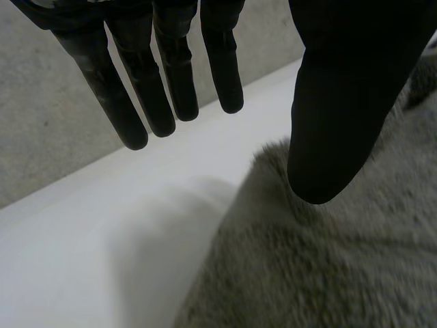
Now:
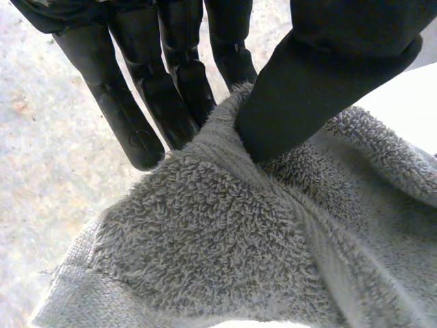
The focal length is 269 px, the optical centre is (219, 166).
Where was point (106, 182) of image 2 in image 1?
[13, 69]
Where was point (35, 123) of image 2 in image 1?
out of view
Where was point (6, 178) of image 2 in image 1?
out of view
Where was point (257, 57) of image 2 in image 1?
out of view
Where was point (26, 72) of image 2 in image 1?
out of view
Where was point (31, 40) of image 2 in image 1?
out of view
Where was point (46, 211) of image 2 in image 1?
out of view
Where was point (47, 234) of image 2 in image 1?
out of view
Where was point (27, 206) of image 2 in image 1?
out of view
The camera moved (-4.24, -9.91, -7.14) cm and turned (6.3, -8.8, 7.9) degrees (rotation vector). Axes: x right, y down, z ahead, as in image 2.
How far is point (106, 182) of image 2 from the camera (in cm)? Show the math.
Match in image 1: (13, 69)
Lens distortion: small
Corrected for the turn = (13, 69) rotated by (-6.3, 8.8, -7.9) degrees = (68, 132)
Disparity in y = 132 - 182 = -50 px
Pixels from centre = 132 - 166 = -34 px
Depth = (focal length × move down - pixels from centre × move ahead) / disparity = (269 × (-9.91) - (-34) × (-7.14)) / (-50) = (-2665.79 - 242.76) / (-50) = -2908.55 / (-50) = 58.2 cm
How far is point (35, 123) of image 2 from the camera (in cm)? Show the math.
Match in image 1: out of view, so can't triangulate
Estimated depth ≈ 52.0 cm
